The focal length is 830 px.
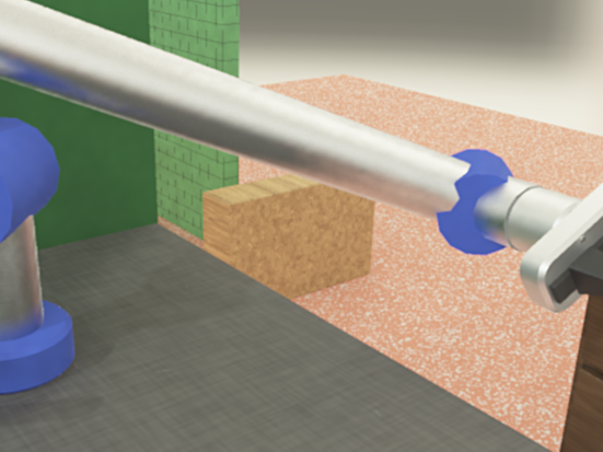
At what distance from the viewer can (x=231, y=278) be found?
0.805 m

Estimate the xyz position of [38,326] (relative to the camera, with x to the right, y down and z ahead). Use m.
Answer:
(-0.201, 0.077, 0.624)

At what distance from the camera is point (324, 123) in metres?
0.676

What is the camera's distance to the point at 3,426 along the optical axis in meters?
0.563

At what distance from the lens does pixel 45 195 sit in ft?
1.992

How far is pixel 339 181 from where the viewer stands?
0.697 meters

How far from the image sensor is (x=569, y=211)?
65.7 cm

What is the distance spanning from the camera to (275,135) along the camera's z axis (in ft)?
2.153

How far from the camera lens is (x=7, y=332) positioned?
0.602m

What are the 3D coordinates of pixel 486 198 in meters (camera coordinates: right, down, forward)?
(0.160, -0.023, 0.722)

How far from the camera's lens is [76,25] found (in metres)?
0.597
